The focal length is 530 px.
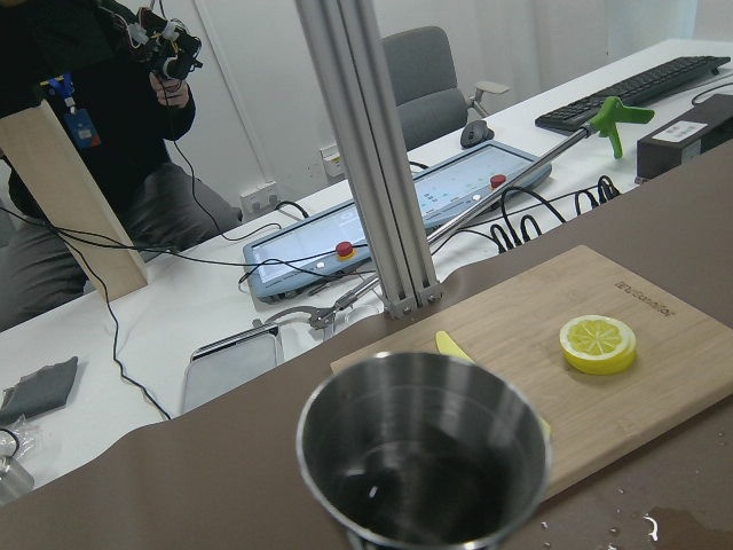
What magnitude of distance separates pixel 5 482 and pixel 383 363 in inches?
27.21

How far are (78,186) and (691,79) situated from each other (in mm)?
1338

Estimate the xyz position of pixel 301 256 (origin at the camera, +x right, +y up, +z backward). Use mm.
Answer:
(-120, 40, -974)

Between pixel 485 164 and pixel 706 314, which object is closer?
pixel 706 314

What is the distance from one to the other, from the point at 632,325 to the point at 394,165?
277 mm

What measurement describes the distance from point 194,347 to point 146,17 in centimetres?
62.1

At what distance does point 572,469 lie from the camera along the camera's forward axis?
0.40 meters

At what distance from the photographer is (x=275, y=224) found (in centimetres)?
118.9

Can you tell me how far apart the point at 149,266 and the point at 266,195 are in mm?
1341

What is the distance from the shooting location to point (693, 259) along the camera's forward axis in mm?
574

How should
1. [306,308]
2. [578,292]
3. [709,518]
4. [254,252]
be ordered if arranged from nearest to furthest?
[709,518], [578,292], [306,308], [254,252]

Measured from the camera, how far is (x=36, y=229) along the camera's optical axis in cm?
132.1

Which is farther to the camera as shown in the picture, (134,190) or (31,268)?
(134,190)

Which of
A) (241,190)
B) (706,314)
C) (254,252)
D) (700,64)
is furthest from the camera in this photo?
(241,190)

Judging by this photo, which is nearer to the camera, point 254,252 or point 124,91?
point 254,252

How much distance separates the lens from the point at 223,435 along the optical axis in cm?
55.0

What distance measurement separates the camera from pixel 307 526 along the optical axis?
0.44 metres

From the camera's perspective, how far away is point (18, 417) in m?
0.84

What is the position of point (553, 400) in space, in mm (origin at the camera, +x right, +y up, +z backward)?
(160, -105, -458)

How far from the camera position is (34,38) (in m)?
0.89

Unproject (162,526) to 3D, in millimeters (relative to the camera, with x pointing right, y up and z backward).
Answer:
(-185, -225, -481)

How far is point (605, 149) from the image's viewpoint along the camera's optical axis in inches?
41.69

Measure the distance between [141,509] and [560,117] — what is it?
43.72 inches
